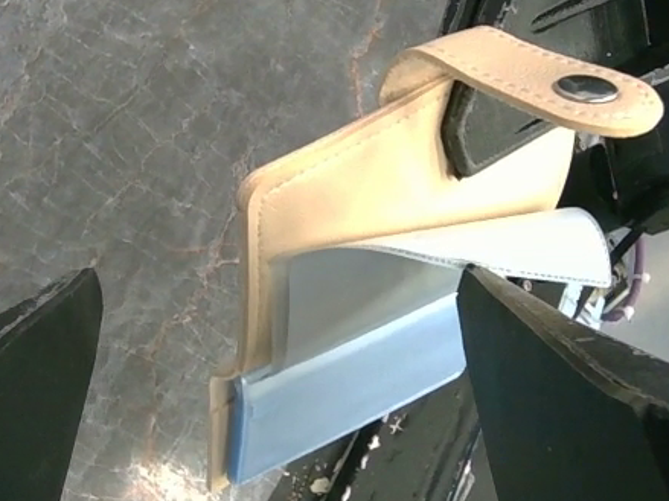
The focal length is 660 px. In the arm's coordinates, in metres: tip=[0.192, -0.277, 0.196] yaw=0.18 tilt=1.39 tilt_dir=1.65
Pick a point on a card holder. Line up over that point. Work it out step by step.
Card holder: pixel (364, 186)
Spot straight below the gripper: (279, 285)
Gap right in the picture ≈ 0.003 m
Gap up in the picture ≈ 0.011 m
Picture right, in the arm's axes = (cos(yaw), sin(yaw)) = (cos(0.18), sin(0.18)) = (0.984, 0.179)
Picture up, in the arm's axes = (-sin(yaw), cos(yaw)) = (-0.179, 0.984)
Move = gap right × picture right + gap up × picture up = 0.003 × (0.984, 0.179) + 0.011 × (-0.179, 0.984) = (0.001, 0.011) m
Target = tip + move = (0.192, -0.277) + (0.001, 0.011) = (0.193, -0.266) m
Distance to move = √(0.001² + 0.011²) = 0.011 m
Lined up already (within 0.02 m)? 0.011 < 0.02, so yes
